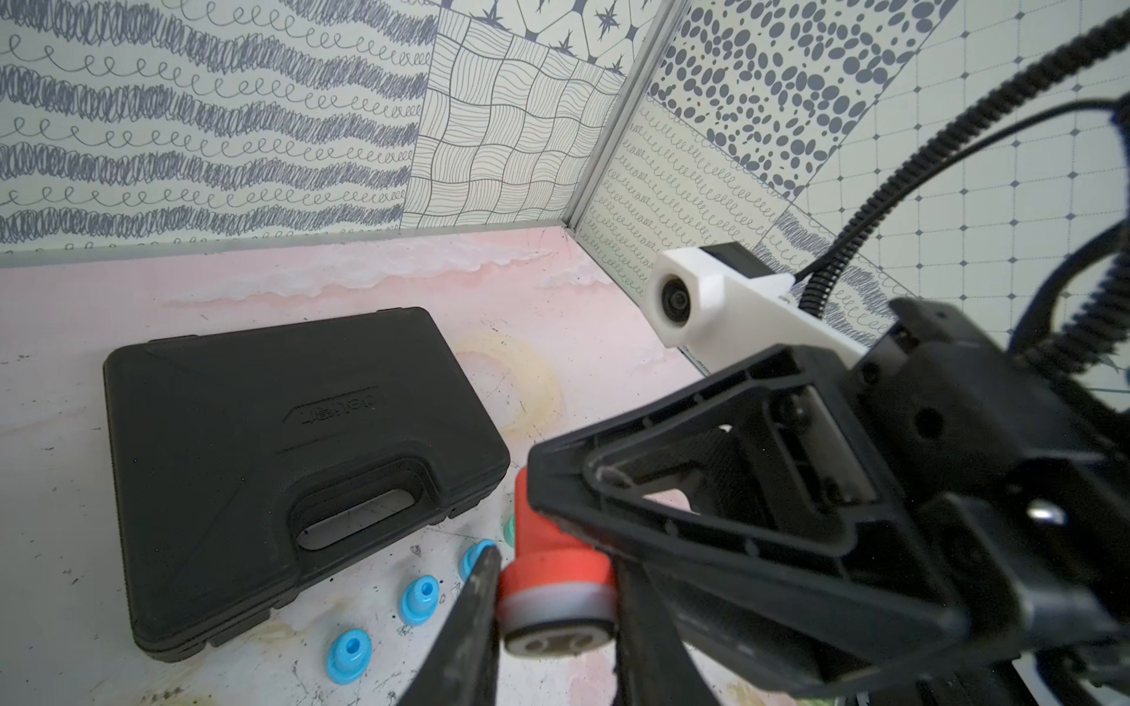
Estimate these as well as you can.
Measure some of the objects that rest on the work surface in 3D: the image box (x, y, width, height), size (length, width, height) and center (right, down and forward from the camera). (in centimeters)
blue plastic cap: [327, 629, 46, 55], [2.0, 2.0, 3.8], [-13.5, 17.9, 24.9] cm
black plastic tool case: [104, 308, 405, 353], [21.9, 18.4, 6.6], [-18.6, 6.8, 31.0] cm

